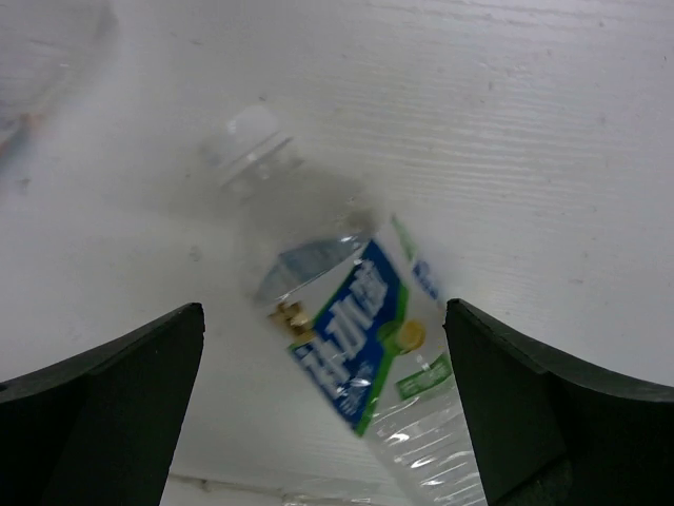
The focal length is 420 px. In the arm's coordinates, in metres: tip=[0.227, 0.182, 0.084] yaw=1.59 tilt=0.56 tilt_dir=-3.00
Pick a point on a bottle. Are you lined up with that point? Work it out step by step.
Bottle: pixel (350, 250)
Spot straight below the gripper: (337, 257)
Offset right in the image ≈ 0.006 m
Offset up in the image ≈ 0.004 m
Image right, in the arm's axes = (cos(yaw), sin(yaw)) = (cos(1.59), sin(1.59)) = (-0.019, 1.000)
Image up, in the arm's axes = (-sin(yaw), cos(yaw)) = (-1.000, -0.019)
Move = offset right × image right + offset up × image up = 0.006 × (-0.019, 1.000) + 0.004 × (-1.000, -0.019) = (-0.004, 0.006) m
Goal = tip + move = (0.227, 0.182) + (-0.004, 0.006) = (0.223, 0.188) m
Distance to move = √((-0.004)² + 0.006²) = 0.007 m
Lined up (within 0.02 m)? 0.007 < 0.02, so yes
